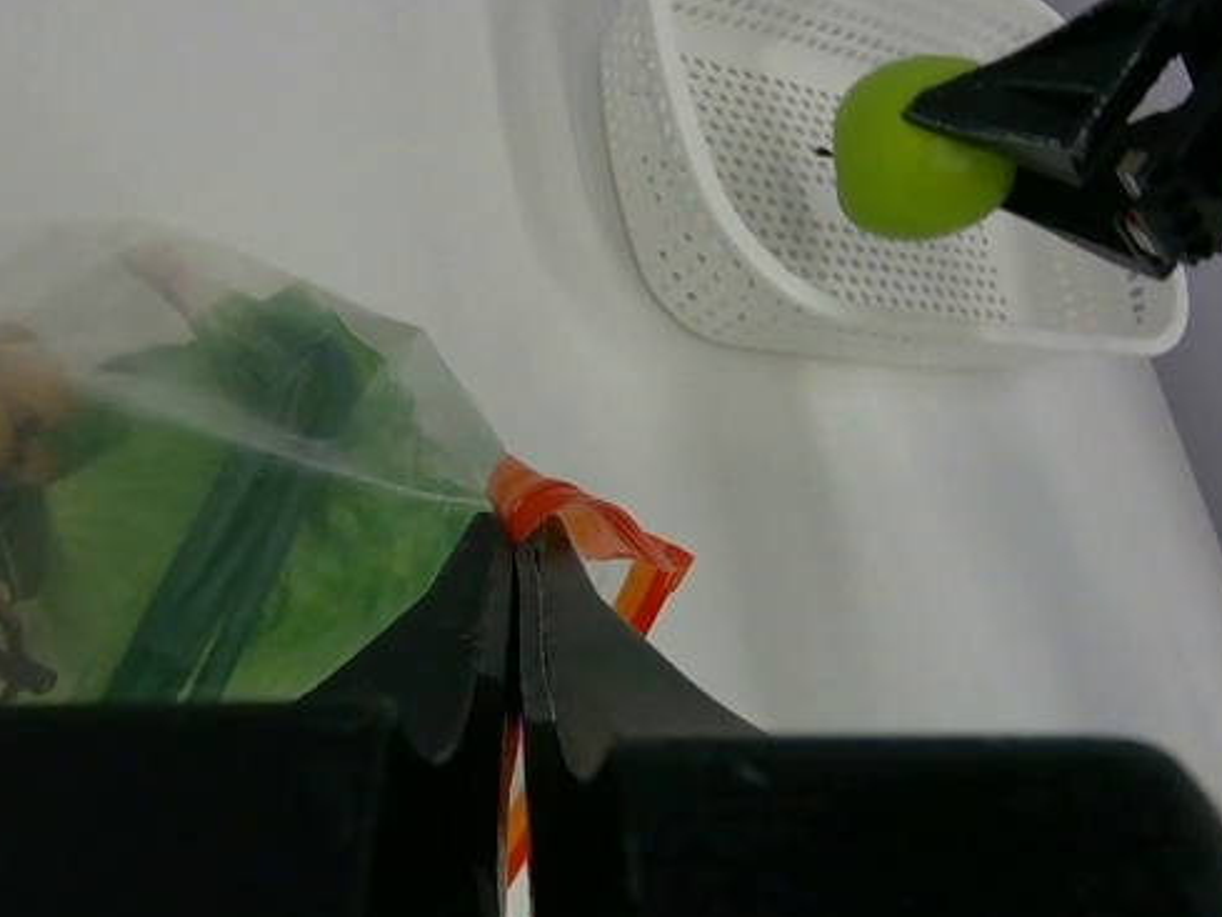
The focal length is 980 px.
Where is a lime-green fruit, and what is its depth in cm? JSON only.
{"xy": [910, 181], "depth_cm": 39.9}
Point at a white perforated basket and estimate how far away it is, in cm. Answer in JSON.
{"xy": [765, 1], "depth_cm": 54.3}
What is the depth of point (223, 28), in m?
0.412
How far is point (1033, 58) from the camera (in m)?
0.359
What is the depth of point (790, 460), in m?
0.474
